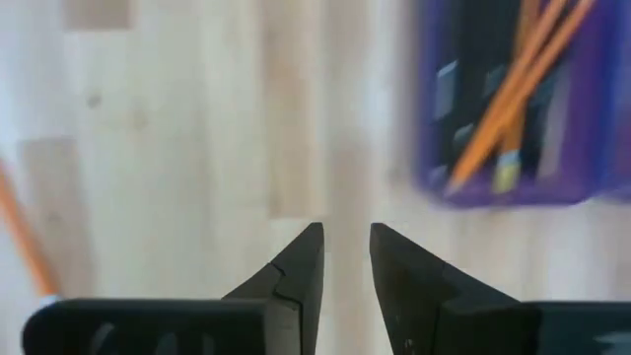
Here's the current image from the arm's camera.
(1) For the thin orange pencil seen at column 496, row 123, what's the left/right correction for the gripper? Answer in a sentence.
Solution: Seen from the wrist camera, the thin orange pencil seen at column 496, row 123 is offset from the fingertips by 4.8 inches to the right.
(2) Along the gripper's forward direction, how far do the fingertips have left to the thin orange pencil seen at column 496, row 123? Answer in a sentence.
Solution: Depth-wise, along the approach, the thin orange pencil seen at column 496, row 123 lies in front of the fingers by 5.6 inches.
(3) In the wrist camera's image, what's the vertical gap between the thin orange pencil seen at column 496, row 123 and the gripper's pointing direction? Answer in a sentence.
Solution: Looking through the wrist camera, the vertical separation between the gripper's forward line and the thin orange pencil seen at column 496, row 123 is 0.4 inches up.
